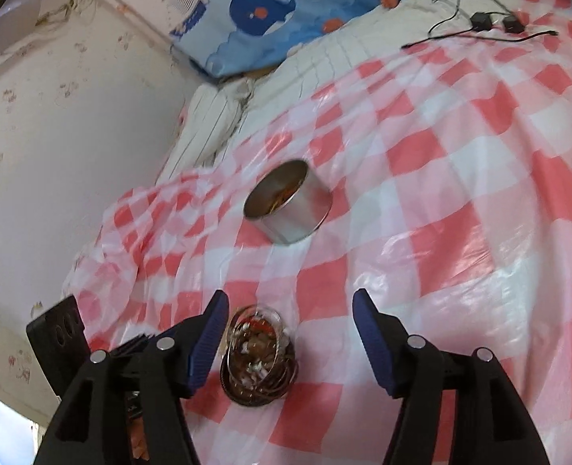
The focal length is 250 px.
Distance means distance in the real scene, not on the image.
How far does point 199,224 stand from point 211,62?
799 millimetres

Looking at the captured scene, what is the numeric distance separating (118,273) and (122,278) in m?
0.020

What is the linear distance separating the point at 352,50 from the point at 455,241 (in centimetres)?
63.0

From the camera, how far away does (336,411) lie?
0.128m

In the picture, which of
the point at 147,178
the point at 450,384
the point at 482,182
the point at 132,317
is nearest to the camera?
the point at 450,384

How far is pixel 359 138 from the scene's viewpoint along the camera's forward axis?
295 millimetres

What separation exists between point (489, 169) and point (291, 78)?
720 millimetres

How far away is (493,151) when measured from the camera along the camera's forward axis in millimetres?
137

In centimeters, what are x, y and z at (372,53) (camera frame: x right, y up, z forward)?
(20.9, 44.1, 46.0)

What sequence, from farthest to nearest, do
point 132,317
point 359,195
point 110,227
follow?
1. point 110,227
2. point 132,317
3. point 359,195

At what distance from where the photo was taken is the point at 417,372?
0.058m

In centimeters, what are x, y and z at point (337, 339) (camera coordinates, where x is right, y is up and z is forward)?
(3.8, -8.1, 17.1)

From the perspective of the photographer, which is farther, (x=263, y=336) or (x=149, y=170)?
(x=149, y=170)

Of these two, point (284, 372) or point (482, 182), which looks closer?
point (482, 182)

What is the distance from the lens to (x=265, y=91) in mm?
782

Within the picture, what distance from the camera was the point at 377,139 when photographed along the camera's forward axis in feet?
0.844

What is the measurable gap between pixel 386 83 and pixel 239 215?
0.314 metres

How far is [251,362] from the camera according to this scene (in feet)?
0.617

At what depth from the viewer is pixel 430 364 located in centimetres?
6.0

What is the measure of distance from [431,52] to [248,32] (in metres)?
0.759

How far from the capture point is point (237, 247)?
1.070ft

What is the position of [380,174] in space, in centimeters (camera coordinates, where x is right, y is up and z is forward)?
(9.2, 5.7, 22.2)
